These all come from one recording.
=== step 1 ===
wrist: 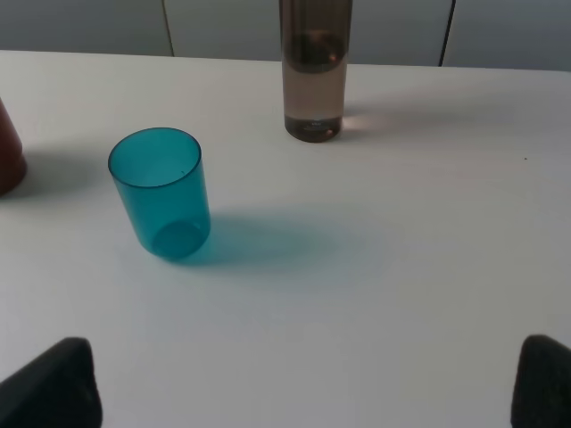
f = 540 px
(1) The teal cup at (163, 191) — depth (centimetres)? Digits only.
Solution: 39.6
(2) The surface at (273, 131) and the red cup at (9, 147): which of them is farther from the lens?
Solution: surface at (273, 131)
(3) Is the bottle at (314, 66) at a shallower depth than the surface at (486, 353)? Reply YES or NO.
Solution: NO
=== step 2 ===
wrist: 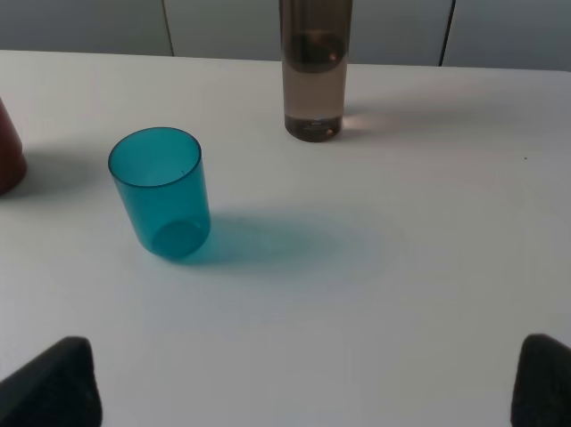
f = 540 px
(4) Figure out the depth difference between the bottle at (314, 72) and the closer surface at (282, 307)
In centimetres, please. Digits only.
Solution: 7.8
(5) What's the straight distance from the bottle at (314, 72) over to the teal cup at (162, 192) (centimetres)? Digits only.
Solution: 20.3
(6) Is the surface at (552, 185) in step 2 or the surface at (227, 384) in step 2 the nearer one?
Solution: surface at (227, 384) in step 2
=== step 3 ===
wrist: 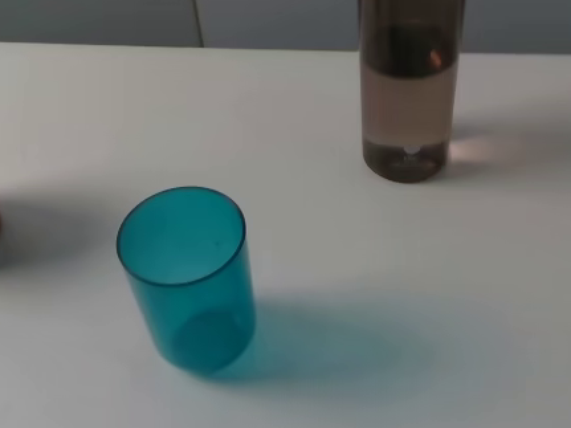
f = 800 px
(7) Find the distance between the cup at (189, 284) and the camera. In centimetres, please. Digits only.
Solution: 40.5
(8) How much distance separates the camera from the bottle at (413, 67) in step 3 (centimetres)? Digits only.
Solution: 50.5
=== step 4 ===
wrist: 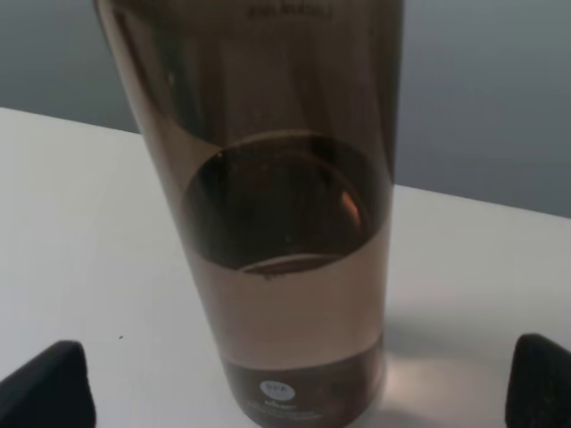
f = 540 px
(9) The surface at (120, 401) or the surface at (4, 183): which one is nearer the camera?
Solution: surface at (120, 401)
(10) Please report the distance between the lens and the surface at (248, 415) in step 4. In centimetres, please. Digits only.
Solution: 22.4
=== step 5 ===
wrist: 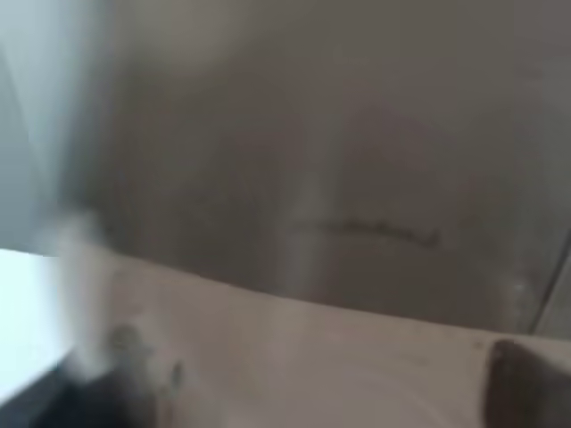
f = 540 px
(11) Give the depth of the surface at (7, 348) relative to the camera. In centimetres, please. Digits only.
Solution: 26.9
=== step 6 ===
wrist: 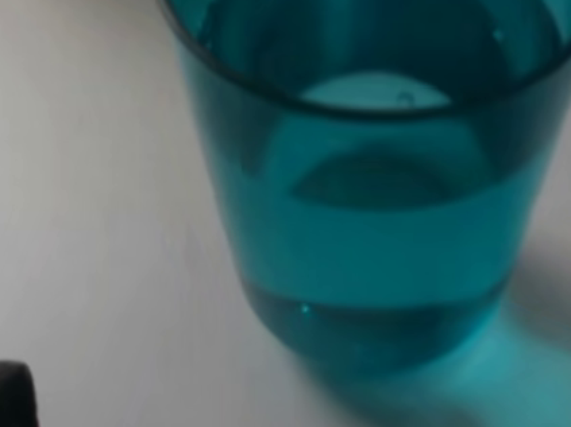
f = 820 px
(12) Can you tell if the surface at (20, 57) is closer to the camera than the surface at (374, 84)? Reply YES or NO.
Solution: NO
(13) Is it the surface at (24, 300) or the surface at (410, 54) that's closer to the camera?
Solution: surface at (410, 54)
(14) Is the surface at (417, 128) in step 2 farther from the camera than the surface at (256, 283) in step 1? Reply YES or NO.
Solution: YES
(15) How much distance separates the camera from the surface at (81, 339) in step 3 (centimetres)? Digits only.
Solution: 49.8
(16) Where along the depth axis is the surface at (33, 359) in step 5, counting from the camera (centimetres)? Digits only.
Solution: 26.6
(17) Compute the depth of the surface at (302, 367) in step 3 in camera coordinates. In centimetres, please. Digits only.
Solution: 47.9
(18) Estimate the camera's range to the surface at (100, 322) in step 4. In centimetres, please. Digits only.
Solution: 26.9
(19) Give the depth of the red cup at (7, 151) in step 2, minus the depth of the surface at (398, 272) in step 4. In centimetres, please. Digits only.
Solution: 21.7
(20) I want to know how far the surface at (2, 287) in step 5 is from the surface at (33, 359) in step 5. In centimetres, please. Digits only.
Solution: 5.8
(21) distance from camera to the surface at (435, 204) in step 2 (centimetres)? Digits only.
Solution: 51.4
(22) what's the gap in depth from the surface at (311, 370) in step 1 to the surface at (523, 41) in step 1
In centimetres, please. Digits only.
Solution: 39.4
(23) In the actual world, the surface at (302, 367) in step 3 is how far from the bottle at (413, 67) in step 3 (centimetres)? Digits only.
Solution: 19.7
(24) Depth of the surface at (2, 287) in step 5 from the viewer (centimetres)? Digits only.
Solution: 30.2
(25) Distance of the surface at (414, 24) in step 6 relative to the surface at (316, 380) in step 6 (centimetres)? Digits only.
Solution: 8.7
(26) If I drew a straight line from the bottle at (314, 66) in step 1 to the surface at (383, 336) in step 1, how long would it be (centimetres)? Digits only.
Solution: 25.3
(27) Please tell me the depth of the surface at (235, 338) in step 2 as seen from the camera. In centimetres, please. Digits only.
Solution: 41.5
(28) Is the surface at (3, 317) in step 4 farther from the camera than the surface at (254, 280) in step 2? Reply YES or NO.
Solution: NO
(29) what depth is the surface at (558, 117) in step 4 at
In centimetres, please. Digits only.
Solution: 39.9
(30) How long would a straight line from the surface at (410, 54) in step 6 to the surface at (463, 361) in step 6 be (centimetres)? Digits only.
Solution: 7.5
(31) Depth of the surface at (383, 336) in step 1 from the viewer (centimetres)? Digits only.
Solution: 41.9
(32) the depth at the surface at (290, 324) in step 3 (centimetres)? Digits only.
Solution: 49.9
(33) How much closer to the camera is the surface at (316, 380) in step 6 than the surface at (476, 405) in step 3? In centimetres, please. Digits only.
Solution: 26.0
